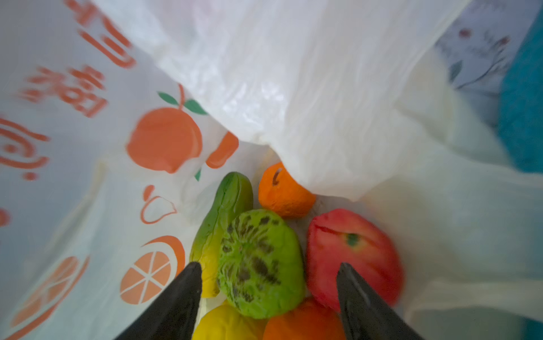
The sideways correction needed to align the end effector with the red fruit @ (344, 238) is 1.9 inches to the right.
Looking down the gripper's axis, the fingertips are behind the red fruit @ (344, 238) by 1.0 inches.
